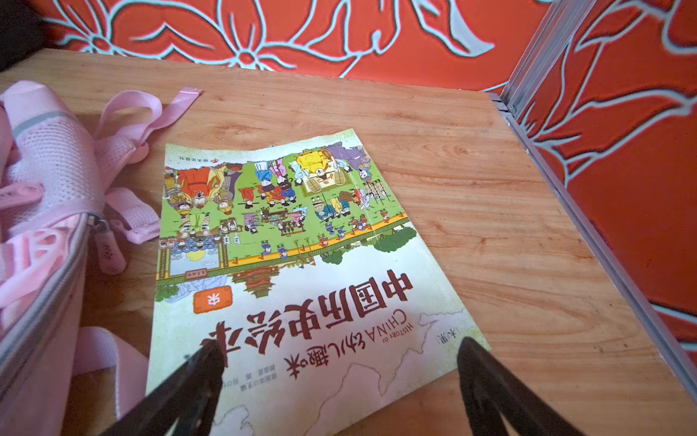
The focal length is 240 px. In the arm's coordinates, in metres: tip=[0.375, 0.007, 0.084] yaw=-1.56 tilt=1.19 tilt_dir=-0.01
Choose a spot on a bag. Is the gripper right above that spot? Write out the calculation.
Bag: at (61, 167)
Going straight down, the gripper lands at: (331, 380)
Offset right in the image ≈ -0.186 m
Offset up in the image ≈ 0.105 m
Image right, in the arm's axes = (cos(yaw), sin(yaw)) = (cos(-1.56), sin(-1.56)) = (0.011, -1.000)
Image up, in the arm's axes = (-sin(yaw), cos(yaw)) = (1.000, 0.011)
Move = offset right × image right + offset up × image up = -0.186 × (0.011, -1.000) + 0.105 × (1.000, 0.011) = (0.103, 0.187) m
New position = tip + move = (0.375, 0.007) + (0.103, 0.187) = (0.478, 0.194) m
Distance to move = √(0.103² + 0.187²) = 0.213 m
Lined up (within 0.02 m)? 0.213 ≥ 0.02, so no
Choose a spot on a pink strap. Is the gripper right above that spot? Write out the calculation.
Pink strap: at (141, 218)
Going straight down, the gripper lands at: (331, 380)
Offset right in the image ≈ -0.148 m
Offset up in the image ≈ 0.096 m
Image right, in the arm's axes = (cos(yaw), sin(yaw)) = (cos(-1.56), sin(-1.56)) = (0.011, -1.000)
Image up, in the arm's axes = (-sin(yaw), cos(yaw)) = (1.000, 0.011)
Move = offset right × image right + offset up × image up = -0.148 × (0.011, -1.000) + 0.096 × (1.000, 0.011) = (0.094, 0.149) m
New position = tip + move = (0.375, 0.007) + (0.094, 0.149) = (0.469, 0.156) m
Distance to move = √(0.094² + 0.149²) = 0.176 m
Lined up (within 0.02 m)? 0.176 ≥ 0.02, so no
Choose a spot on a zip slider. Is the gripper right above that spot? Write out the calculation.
Zip slider: at (112, 262)
Going straight down, the gripper lands at: (331, 380)
Offset right in the image ≈ -0.156 m
Offset up in the image ≈ 0.065 m
Image right, in the arm's axes = (cos(yaw), sin(yaw)) = (cos(-1.56), sin(-1.56)) = (0.011, -1.000)
Image up, in the arm's axes = (-sin(yaw), cos(yaw)) = (1.000, 0.011)
Move = offset right × image right + offset up × image up = -0.156 × (0.011, -1.000) + 0.065 × (1.000, 0.011) = (0.063, 0.157) m
New position = tip + move = (0.375, 0.007) + (0.063, 0.157) = (0.438, 0.164) m
Distance to move = √(0.063² + 0.157²) = 0.169 m
Lined up (within 0.02 m)? 0.169 ≥ 0.02, so no
